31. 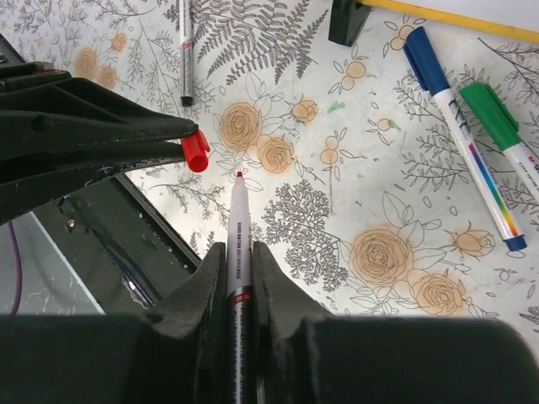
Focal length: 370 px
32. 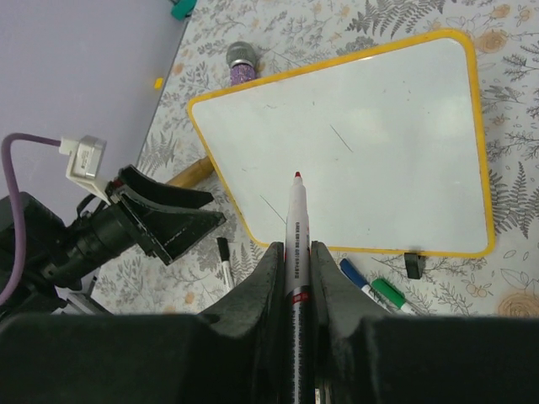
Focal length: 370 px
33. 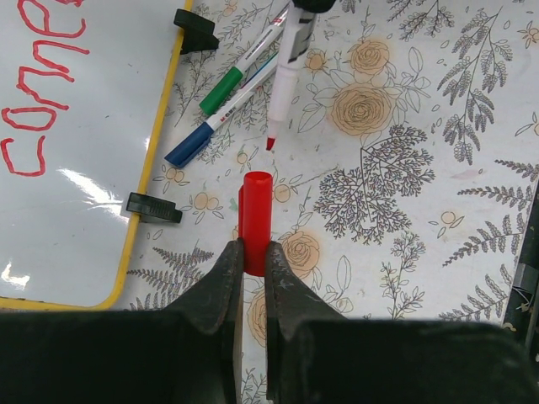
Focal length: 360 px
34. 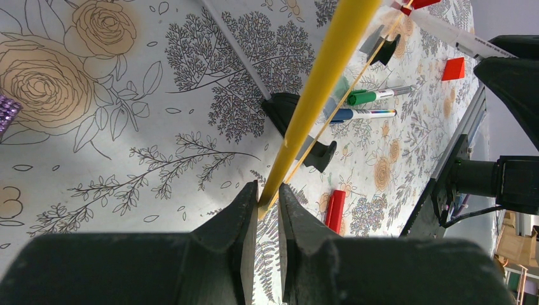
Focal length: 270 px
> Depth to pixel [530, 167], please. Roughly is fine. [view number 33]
Maybe 21 cm.
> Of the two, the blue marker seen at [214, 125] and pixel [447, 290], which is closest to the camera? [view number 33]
The nearer one is pixel [447, 290].
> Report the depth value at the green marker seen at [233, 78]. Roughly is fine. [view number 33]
Close to 28 cm.
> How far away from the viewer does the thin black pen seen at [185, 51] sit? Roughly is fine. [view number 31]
It's roughly 31 cm from the lens.
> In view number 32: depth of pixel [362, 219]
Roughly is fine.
About 38 cm from the camera.
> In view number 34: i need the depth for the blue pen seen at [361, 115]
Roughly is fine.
28 cm.
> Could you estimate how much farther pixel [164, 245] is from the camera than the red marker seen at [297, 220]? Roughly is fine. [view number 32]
Roughly 28 cm.
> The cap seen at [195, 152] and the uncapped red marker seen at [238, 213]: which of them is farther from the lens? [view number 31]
I'd go with the cap.
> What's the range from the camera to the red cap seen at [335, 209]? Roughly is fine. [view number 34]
Looks like 26 cm.
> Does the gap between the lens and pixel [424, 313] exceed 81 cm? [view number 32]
No
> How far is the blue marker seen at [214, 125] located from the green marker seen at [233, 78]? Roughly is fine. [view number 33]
4 cm
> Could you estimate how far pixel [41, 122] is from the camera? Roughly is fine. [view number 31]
I'd estimate 16 cm.
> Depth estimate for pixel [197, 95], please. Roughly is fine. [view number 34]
Maybe 17 cm.
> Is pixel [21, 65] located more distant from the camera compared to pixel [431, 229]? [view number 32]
Yes
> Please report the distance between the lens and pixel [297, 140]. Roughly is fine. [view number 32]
About 37 cm from the camera.
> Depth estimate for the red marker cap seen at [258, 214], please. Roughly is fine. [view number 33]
Roughly 14 cm from the viewpoint.
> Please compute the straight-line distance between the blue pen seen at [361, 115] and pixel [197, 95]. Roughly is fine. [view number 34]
roughly 18 cm
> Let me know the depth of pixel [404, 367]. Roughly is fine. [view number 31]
Pixel [404, 367] sits about 3 cm away.
